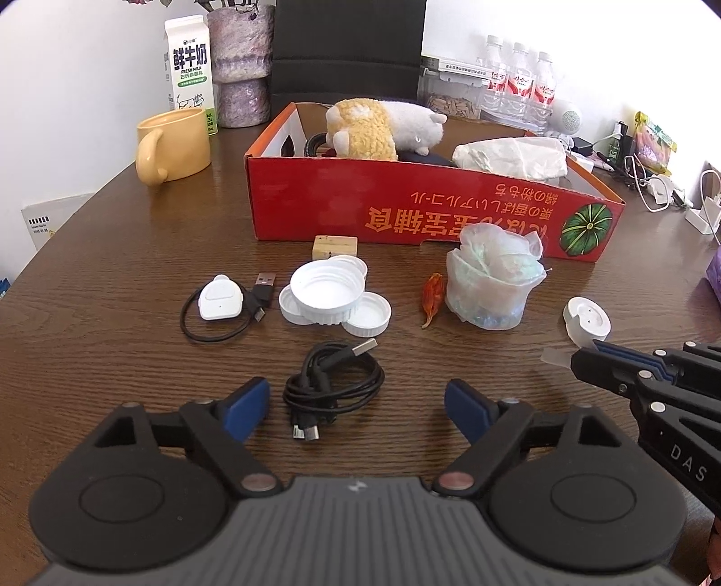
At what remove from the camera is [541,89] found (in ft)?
1.707

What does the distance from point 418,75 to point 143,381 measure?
1.895ft

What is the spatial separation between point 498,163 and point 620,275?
0.173 meters

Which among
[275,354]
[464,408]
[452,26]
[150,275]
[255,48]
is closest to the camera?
[464,408]

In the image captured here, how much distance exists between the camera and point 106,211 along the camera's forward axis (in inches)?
11.73

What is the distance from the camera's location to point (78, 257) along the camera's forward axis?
0.235 m

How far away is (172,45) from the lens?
1.166 ft

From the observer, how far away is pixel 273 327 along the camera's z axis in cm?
19.3

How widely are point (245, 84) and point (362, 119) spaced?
36.8cm

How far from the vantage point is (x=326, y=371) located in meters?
0.161

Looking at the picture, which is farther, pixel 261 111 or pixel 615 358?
pixel 261 111

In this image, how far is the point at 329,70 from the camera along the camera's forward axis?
18.56 inches

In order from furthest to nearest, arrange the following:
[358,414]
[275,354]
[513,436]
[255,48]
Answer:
[255,48] → [275,354] → [358,414] → [513,436]

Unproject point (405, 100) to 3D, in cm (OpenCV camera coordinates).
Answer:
(8.1, -34.9, 50.7)

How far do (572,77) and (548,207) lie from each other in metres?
0.625

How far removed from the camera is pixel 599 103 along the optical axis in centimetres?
55.6

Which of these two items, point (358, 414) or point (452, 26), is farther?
point (452, 26)

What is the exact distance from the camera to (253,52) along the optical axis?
1.428 feet

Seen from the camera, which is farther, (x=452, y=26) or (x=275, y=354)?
(x=452, y=26)

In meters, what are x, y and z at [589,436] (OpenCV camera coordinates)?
(0.067, 0.039, 0.075)

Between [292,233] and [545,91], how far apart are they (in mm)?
645

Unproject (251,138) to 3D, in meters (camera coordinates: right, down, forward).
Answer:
(-0.172, -0.261, 0.476)

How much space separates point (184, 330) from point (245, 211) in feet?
0.490
